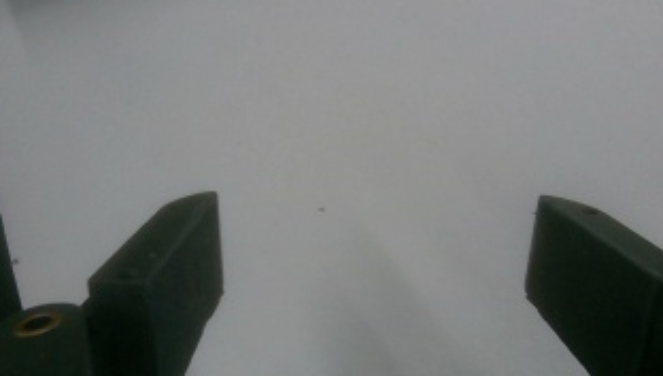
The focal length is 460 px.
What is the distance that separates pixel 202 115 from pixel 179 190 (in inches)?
1.96

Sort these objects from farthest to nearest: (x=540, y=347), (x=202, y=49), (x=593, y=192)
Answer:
(x=202, y=49) > (x=593, y=192) > (x=540, y=347)

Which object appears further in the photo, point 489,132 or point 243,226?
point 489,132

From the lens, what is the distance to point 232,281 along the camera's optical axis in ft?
0.64

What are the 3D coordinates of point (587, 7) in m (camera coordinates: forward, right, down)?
(0.286, 0.160, -0.113)

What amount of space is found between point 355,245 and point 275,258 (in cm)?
3.5

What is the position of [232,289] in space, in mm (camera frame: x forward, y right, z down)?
(192, -41, 42)

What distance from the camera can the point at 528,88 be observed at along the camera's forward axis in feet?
0.81

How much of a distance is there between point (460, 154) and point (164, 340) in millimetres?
182

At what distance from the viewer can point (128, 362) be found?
69mm

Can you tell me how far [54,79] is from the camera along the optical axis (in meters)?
0.28

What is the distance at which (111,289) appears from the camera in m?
0.07

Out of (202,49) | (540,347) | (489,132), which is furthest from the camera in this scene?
(202,49)

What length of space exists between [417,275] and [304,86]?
0.13 metres

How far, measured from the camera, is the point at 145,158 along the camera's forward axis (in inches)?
9.38

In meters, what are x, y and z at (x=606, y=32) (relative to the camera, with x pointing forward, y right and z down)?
(0.271, 0.163, -0.092)

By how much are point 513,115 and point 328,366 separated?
15.5 cm

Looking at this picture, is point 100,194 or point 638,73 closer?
point 100,194

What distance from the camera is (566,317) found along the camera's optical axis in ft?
0.29

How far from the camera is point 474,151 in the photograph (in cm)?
22.5

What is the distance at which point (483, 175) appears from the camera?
0.22 m

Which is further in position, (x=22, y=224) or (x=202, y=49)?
(x=202, y=49)

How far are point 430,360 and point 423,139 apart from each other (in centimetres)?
10.8
